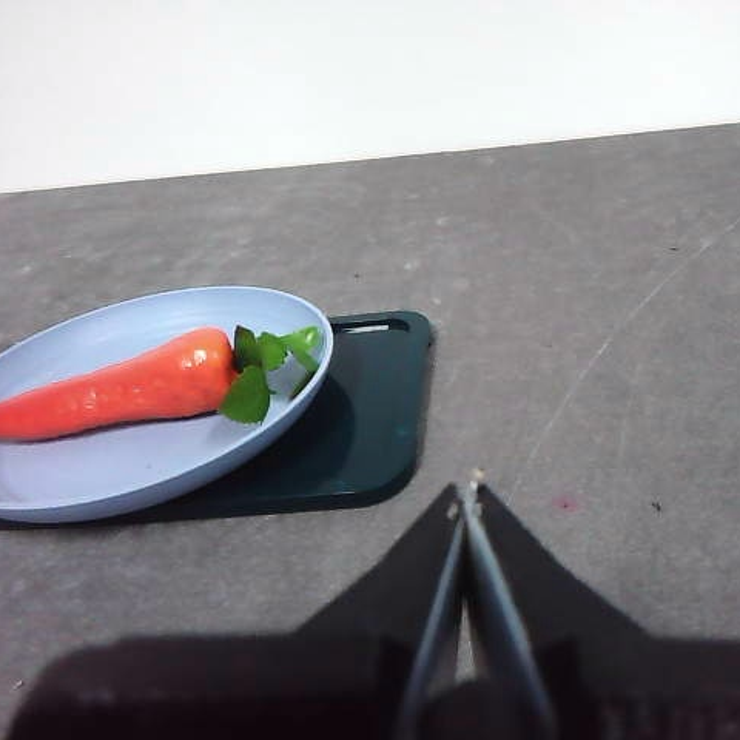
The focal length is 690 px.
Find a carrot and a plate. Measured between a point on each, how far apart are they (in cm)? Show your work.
Carrot: at (181, 378), depth ≈ 34.0 cm
Plate: at (99, 474), depth ≈ 33.8 cm
Difference in the image plane ≈ 6.0 cm
Depth difference = 34.0 - 33.8 = 0.2 cm
Straight-line distance = √(difference in the image plane² + depth difference²) = √(6.0² + 0.2²) = 6.0 cm
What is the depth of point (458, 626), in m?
0.118
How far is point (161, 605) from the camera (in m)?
0.279
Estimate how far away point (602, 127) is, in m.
0.736
